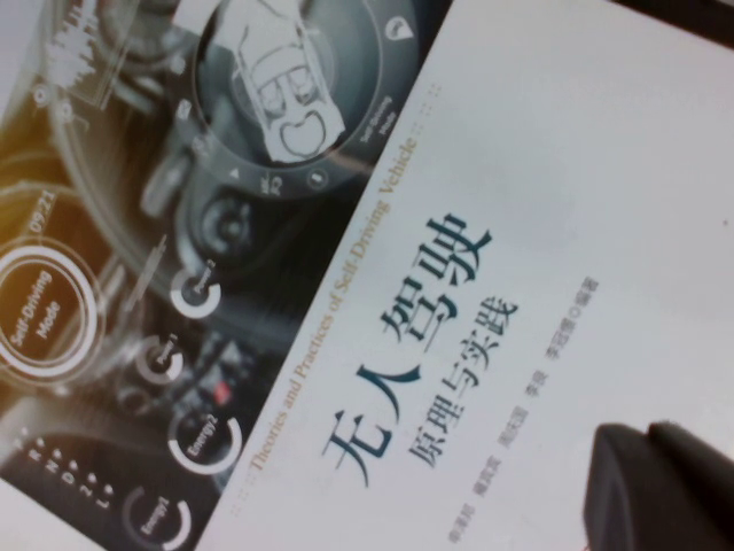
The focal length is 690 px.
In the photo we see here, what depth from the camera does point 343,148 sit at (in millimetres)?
178

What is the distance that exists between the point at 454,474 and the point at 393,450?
16mm

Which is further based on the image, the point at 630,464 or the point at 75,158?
the point at 75,158

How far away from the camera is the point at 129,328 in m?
0.196

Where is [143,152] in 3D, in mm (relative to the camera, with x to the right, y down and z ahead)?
(-59, -37, 192)

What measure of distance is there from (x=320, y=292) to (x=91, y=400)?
7.6cm

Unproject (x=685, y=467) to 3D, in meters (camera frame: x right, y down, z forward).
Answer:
(0.046, 0.026, 0.097)

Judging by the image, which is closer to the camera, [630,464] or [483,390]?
[630,464]

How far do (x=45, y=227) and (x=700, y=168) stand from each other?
0.568 ft

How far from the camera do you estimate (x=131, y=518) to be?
19.8 centimetres

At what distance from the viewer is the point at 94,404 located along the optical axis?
7.85 inches

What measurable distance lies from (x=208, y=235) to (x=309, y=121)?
0.042 m

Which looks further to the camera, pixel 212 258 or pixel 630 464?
pixel 212 258

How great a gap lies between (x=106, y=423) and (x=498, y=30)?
14.9cm

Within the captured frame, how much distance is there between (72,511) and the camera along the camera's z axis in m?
0.202

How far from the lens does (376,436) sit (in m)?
0.179

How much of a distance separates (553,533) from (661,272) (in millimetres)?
67

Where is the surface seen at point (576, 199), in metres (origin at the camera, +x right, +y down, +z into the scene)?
(0.052, -0.020, 0.164)

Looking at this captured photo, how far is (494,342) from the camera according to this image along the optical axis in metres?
0.170

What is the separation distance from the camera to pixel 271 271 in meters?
0.184

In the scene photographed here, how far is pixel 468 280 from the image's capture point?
6.73 inches
